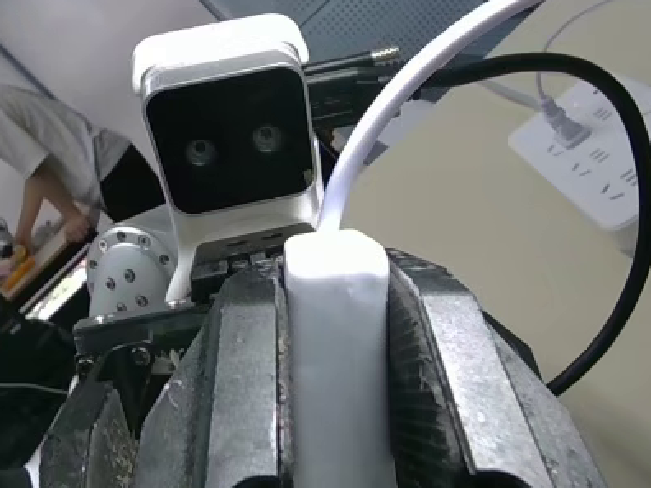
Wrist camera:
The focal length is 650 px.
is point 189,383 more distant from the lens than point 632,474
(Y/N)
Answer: N
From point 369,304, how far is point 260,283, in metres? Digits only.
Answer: 0.014
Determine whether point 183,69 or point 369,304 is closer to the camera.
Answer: point 369,304
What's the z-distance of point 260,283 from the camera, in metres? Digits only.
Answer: 0.084
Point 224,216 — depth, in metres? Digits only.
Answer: 0.184
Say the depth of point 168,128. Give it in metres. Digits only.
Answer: 0.163
